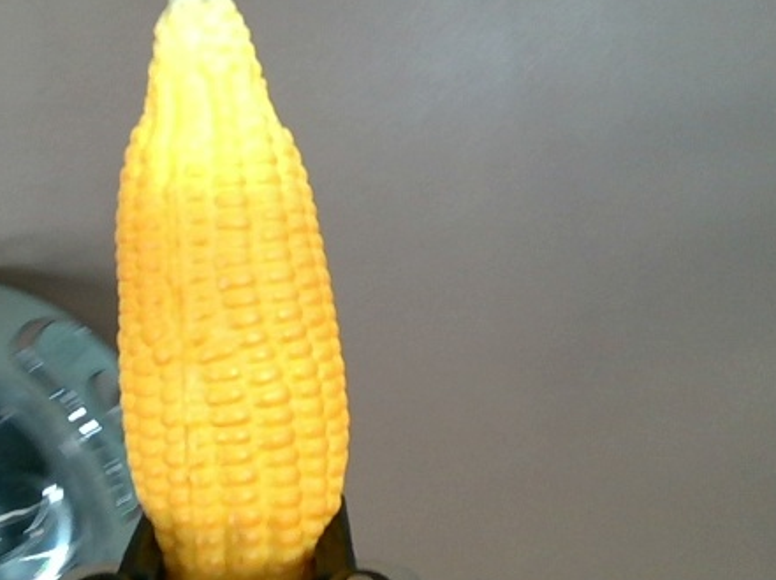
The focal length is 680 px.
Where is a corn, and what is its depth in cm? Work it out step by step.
Pixel: (231, 362)
Opposite edges: (119, 346), (337, 328)
Span in the image = sqrt((337 - 119)^2 + (346 - 328)^2) = 219 px
True span: about 4.1 cm
Distance from the camera = focal length * true span / span in the image = 680 * 4.1 / 219 = 12.7 cm
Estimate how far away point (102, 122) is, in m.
0.425
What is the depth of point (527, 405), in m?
0.469
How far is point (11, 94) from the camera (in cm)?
42.0
